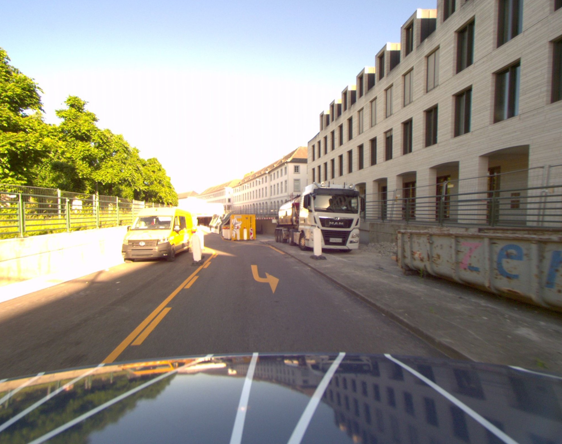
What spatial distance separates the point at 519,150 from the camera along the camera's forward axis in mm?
14142

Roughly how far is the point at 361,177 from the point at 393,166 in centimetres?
534

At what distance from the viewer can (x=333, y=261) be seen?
400 inches

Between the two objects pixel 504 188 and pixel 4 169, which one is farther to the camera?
pixel 504 188

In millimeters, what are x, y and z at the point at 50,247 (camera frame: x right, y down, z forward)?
(-7144, 797, 7229)

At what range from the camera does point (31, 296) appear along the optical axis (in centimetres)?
577

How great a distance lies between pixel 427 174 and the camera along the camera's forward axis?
1874 centimetres

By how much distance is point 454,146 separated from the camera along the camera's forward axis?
16528 millimetres

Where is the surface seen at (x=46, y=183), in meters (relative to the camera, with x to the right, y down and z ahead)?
(-24.63, -4.05, 24.57)

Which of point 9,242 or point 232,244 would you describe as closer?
point 9,242

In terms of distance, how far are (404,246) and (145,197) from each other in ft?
135

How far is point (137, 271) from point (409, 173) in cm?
2037

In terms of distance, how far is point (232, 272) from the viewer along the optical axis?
8790 mm

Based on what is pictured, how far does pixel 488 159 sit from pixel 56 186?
1678 inches

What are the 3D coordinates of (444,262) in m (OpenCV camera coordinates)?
(3.50, 0.87, 5.94)

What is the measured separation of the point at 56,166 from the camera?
20.0m

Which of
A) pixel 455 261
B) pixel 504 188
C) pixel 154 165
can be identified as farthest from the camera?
pixel 154 165

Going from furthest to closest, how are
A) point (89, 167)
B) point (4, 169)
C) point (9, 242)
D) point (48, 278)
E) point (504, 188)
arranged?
point (89, 167), point (504, 188), point (4, 169), point (48, 278), point (9, 242)

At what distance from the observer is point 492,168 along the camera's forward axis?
17692mm

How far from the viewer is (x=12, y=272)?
590cm

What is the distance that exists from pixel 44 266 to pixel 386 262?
12.0 metres

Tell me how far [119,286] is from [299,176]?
51.1 metres

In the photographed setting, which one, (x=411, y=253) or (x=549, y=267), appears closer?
(x=549, y=267)
